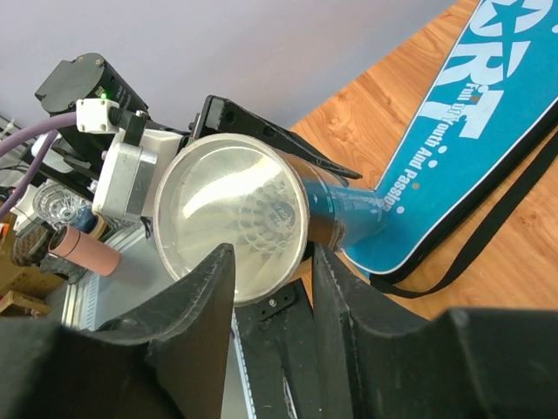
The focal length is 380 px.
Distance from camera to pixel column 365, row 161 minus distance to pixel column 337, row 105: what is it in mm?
-109 millimeters.

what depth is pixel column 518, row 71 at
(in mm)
498 millimeters.

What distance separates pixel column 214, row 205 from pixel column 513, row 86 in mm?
495 millimeters.

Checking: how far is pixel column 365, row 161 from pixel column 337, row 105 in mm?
164 millimeters.

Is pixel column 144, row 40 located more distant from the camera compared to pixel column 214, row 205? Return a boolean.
True

